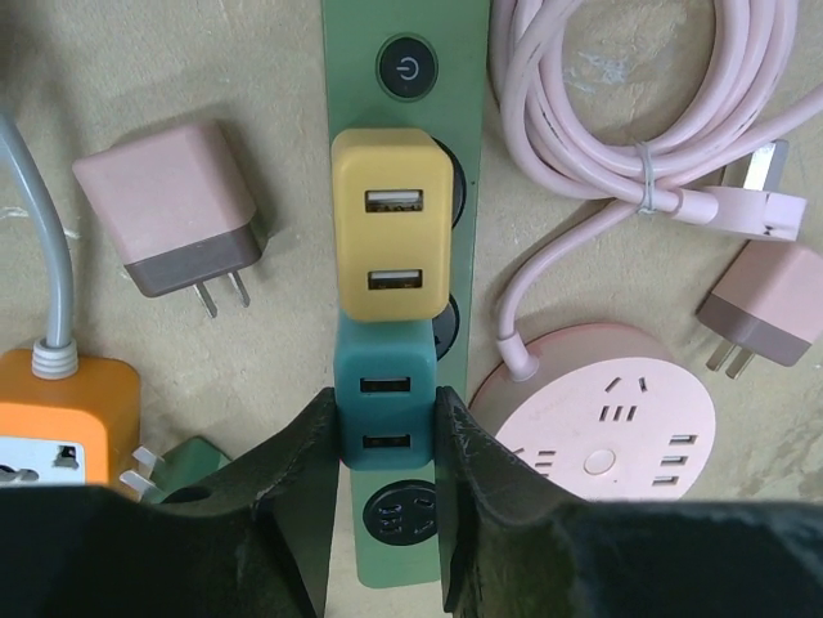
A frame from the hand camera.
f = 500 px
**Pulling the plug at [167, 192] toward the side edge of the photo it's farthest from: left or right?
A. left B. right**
B

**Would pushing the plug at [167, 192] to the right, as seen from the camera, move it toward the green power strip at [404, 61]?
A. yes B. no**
A

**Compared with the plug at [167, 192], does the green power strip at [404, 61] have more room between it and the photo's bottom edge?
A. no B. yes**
B

